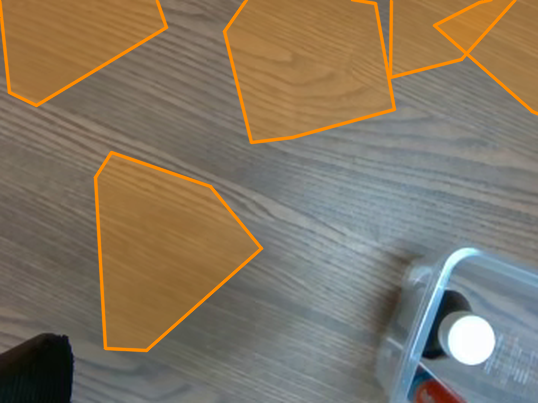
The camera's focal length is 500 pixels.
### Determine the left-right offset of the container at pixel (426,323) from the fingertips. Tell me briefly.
About 7.9 cm right, I think.

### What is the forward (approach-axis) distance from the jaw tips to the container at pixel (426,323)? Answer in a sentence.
It's 18.1 cm.

